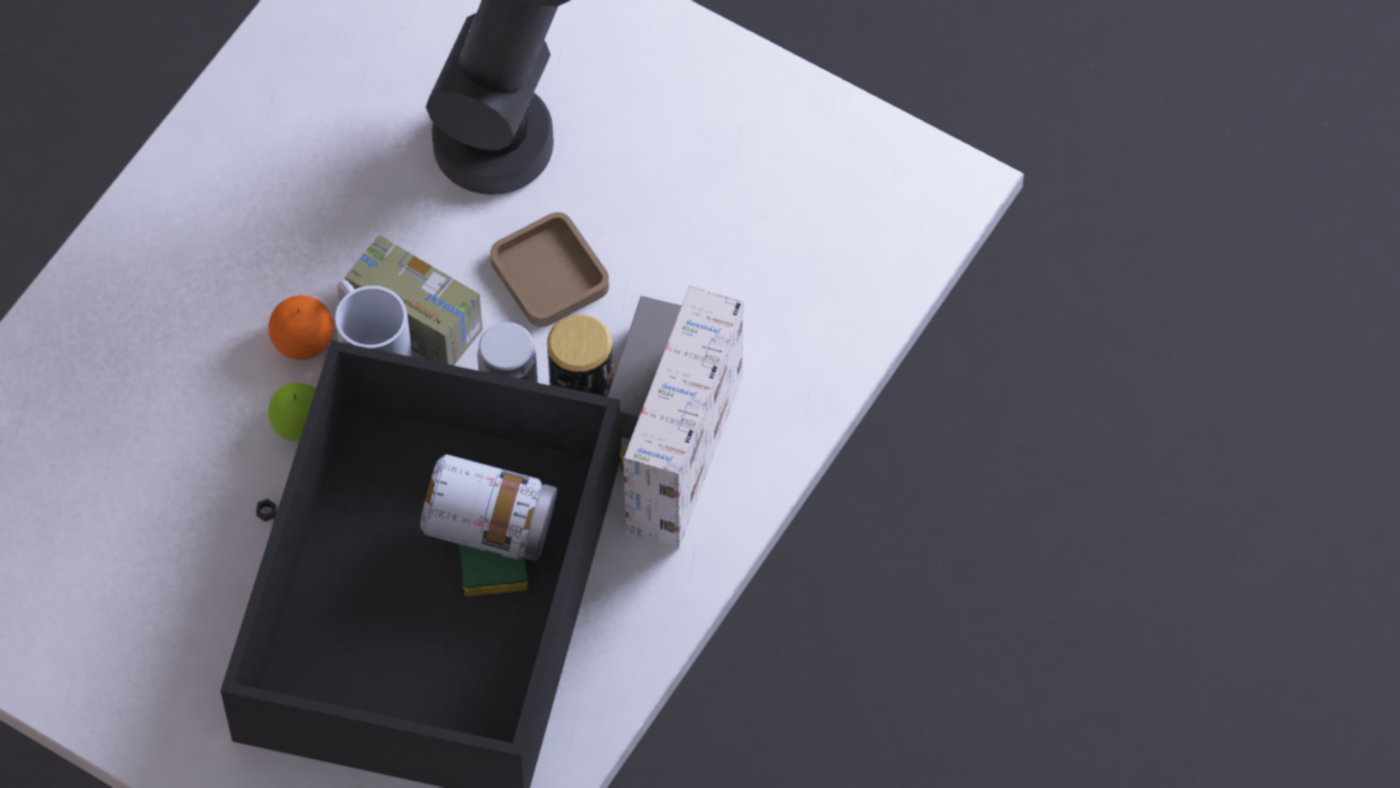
Camera-to-box at pixel [683, 416] range?
[1] 431 centimeters
[2] 297 centimeters
Answer: [1] 431 centimeters
What's the depth of the spot at [462, 617] in this frame?
[1] 3445 centimeters
[2] 438 centimeters
[3] 1732 centimeters
[4] 871 centimeters
Answer: [2] 438 centimeters
depth check: the tray at pixel [549, 269] beyond the spot at [626, 782]?
[1] No
[2] Yes
Answer: [1] No
Identify the one closer to the camera: the jar at pixel [487, 508] or the spot at [887, 469].
[1] the spot at [887, 469]
[2] the jar at pixel [487, 508]
Answer: [2] the jar at pixel [487, 508]
What's the 3D distance the spot at [462, 617] to the jar at pixel [487, 508]?
[1] 13 centimeters
[2] 20 centimeters
[3] 9 centimeters
Answer: [1] 13 centimeters
The spot at [329, 396] or the spot at [1333, 559]: which one is farther away from the camera?
[1] the spot at [1333, 559]
[2] the spot at [329, 396]
Answer: [1] the spot at [1333, 559]
Tell me the distance from the camera to the spot at [43, 181].
[1] 2509 centimeters
[2] 570 centimeters
[3] 1196 centimeters
Answer: [2] 570 centimeters
